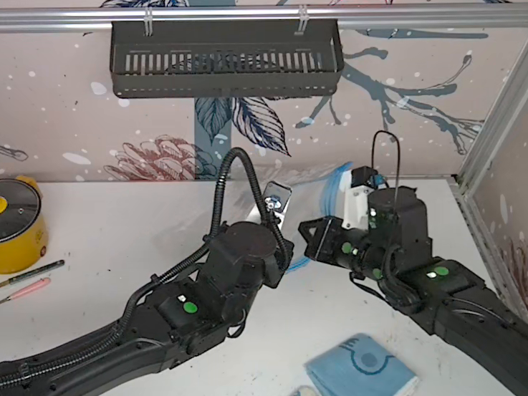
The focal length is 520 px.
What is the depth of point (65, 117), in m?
1.129
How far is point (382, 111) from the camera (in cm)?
114.1
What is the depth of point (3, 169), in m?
1.246
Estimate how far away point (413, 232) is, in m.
0.616
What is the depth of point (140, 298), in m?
0.571
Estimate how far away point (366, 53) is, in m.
1.030
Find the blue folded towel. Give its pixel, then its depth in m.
(362, 377), 0.904 m
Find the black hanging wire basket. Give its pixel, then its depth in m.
(146, 63), 0.948 m
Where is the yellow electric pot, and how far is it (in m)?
(0, 222), 1.090 m
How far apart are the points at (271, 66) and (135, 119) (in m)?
0.313
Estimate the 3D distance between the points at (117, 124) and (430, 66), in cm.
66.1
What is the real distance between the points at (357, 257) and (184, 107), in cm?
57.6
